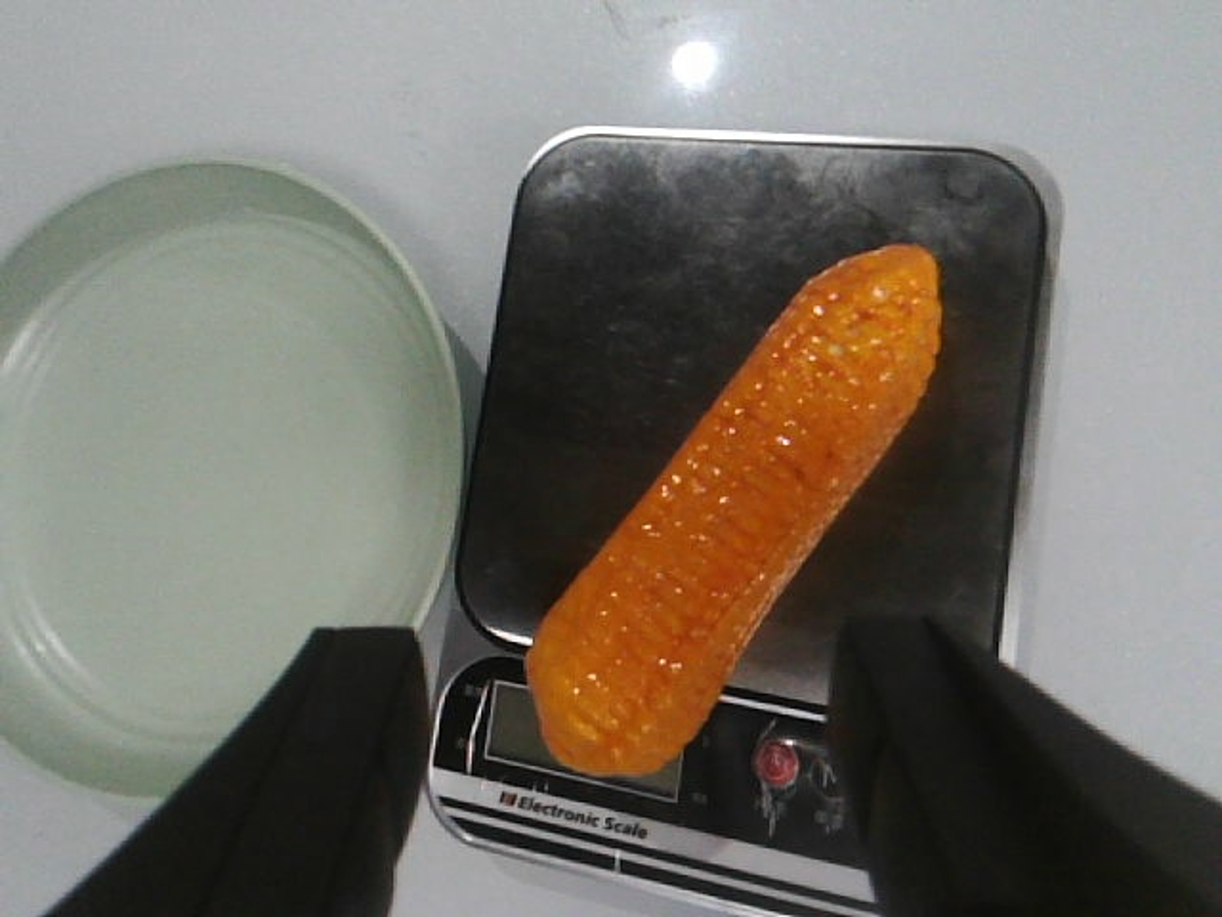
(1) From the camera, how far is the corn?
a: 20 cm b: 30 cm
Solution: a
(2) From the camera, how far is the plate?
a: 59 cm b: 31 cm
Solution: b
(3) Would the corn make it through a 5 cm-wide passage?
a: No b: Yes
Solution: b
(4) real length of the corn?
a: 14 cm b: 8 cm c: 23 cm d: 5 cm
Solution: a
